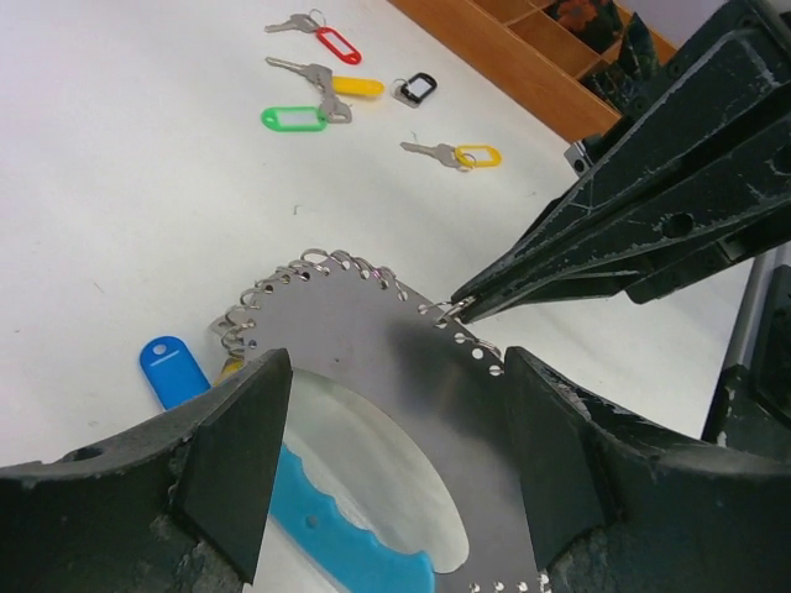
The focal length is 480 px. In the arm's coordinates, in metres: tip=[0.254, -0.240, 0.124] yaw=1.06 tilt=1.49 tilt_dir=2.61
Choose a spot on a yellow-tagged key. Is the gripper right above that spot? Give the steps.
Yellow-tagged key: pixel (473, 155)
Going straight down, the gripper lands at: (326, 459)
Error right in the picture: about 0.102 m
Error up in the picture: about 0.261 m
Picture right, in the arm's axes = (cos(yaw), sin(yaw)) = (cos(1.06), sin(1.06)) = (0.489, 0.872)
Picture up, in the arm's axes = (-sin(yaw), cos(yaw)) = (-0.872, 0.489)
Move = error right * picture right + error up * picture up = 0.102 * (0.489, 0.872) + 0.261 * (-0.872, 0.489) = (-0.178, 0.217) m
Goal = tip + move = (0.254, -0.240) + (-0.178, 0.217) = (0.076, -0.023) m
Length of the move = sqrt((-0.178)^2 + 0.217^2) = 0.281 m
Lined up (within 0.02 m)? 0.281 >= 0.02, so no
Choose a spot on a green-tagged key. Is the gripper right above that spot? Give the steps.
Green-tagged key: pixel (278, 117)
Going straight down, the gripper lands at: (326, 459)
Error right in the picture: about -0.058 m
Error up in the picture: about 0.236 m
Picture right, in the arm's axes = (cos(yaw), sin(yaw)) = (cos(1.06), sin(1.06)) = (0.489, 0.872)
Picture up, in the arm's axes = (-sin(yaw), cos(yaw)) = (-0.872, 0.489)
Move = error right * picture right + error up * picture up = -0.058 * (0.489, 0.872) + 0.236 * (-0.872, 0.489) = (-0.234, 0.065) m
Goal = tip + move = (0.254, -0.240) + (-0.234, 0.065) = (0.020, -0.175) m
Length of the move = sqrt((-0.234)^2 + 0.065^2) = 0.243 m
Lined up (within 0.02 m)? 0.243 >= 0.02, so no
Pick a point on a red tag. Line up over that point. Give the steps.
Red tag: pixel (328, 36)
Going straight down, the gripper lands at: (326, 459)
Error right in the picture: about -0.034 m
Error up in the picture: about 0.361 m
Picture right, in the arm's axes = (cos(yaw), sin(yaw)) = (cos(1.06), sin(1.06)) = (0.489, 0.872)
Picture up, in the arm's axes = (-sin(yaw), cos(yaw)) = (-0.872, 0.489)
Move = error right * picture right + error up * picture up = -0.034 * (0.489, 0.872) + 0.361 * (-0.872, 0.489) = (-0.331, 0.147) m
Goal = tip + move = (0.254, -0.240) + (-0.331, 0.147) = (-0.077, -0.093) m
Length of the move = sqrt((-0.331)^2 + 0.147^2) = 0.362 m
Lined up already (within 0.02 m)? 0.362 >= 0.02, so no
